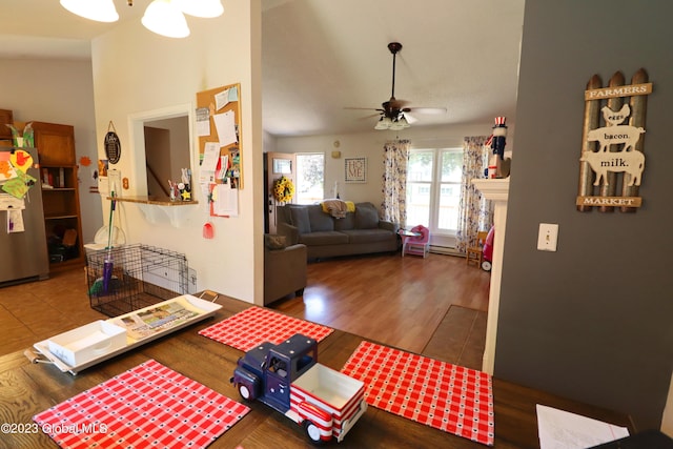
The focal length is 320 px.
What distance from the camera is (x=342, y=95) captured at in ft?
15.7

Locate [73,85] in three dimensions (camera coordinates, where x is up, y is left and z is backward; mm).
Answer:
(1962, 3723, -4477)

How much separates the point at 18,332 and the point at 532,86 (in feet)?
12.8

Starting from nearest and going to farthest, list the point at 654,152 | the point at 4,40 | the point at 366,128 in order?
1. the point at 654,152
2. the point at 4,40
3. the point at 366,128

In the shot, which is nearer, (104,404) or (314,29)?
(104,404)

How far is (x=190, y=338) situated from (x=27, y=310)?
9.96 feet

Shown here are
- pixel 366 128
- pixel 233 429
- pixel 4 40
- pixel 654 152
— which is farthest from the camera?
pixel 366 128

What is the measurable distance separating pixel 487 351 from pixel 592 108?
49.8 inches

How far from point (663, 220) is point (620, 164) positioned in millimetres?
243

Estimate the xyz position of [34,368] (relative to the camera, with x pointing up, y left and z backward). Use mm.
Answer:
(-422, 885, -927)

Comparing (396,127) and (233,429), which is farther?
(396,127)

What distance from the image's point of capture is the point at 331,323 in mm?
2928

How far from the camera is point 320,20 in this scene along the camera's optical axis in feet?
11.0

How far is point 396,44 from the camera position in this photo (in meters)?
3.45

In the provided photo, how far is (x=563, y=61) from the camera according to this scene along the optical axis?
123cm

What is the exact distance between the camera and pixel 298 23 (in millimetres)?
3432

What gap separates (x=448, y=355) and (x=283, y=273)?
1714mm

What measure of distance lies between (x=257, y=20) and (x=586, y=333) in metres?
2.76

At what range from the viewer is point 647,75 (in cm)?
112

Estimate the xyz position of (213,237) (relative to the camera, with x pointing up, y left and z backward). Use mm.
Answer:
(-111, 1076, -2781)

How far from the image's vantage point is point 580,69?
1.21 meters

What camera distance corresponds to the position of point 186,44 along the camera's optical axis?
269cm

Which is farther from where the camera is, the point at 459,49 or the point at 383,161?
the point at 383,161
